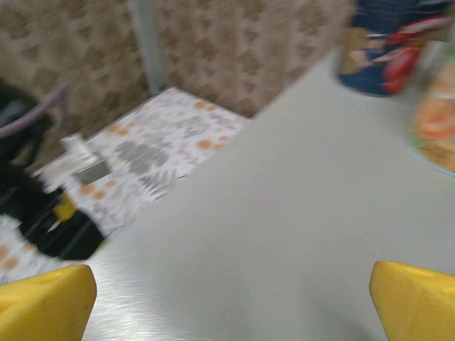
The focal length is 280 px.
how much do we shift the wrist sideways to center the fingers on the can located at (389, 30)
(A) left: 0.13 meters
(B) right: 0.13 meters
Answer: B
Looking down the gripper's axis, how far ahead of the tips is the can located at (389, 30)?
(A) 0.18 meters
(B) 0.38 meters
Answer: A
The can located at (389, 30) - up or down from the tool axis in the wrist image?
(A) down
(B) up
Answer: B
